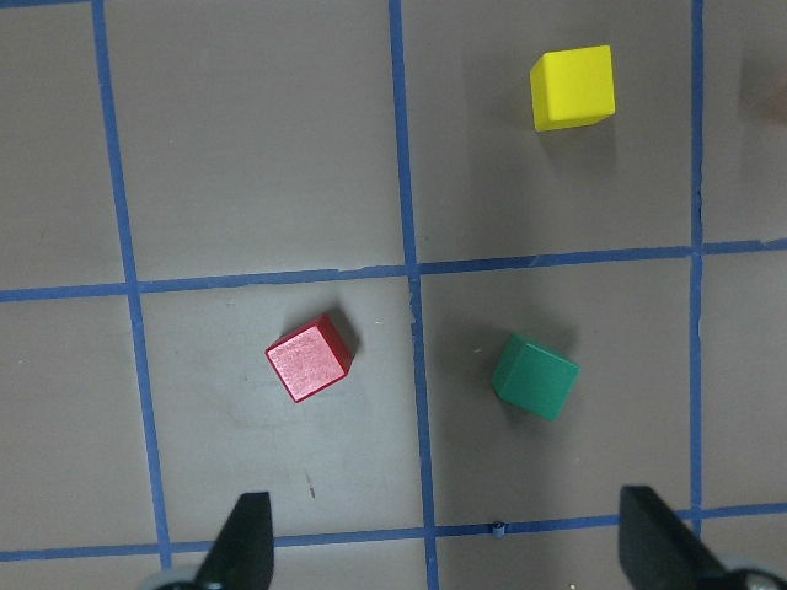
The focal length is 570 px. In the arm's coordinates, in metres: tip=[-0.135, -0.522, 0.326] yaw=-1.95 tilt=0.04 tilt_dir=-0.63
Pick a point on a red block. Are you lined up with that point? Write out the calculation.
Red block: at (310, 359)
Where the gripper would land: (411, 334)
Offset right in the picture ~ -0.078 m
Offset up in the picture ~ -0.010 m
Picture right, in the arm's axes = (cos(yaw), sin(yaw)) = (cos(-1.95), sin(-1.95)) = (-0.370, -0.929)
Picture up, in the arm's axes = (-sin(yaw), cos(yaw)) = (0.929, -0.370)
Move = offset right * picture right + offset up * picture up = -0.078 * (-0.370, -0.929) + (-0.010) * (0.929, -0.370) = (0.020, 0.076) m
New position = tip + move = (-0.135, -0.522) + (0.020, 0.076) = (-0.115, -0.446) m
Distance to move = sqrt(0.020**2 + 0.076**2) = 0.079 m
Lined up (within 0.02 m)? 0.079 >= 0.02, so no
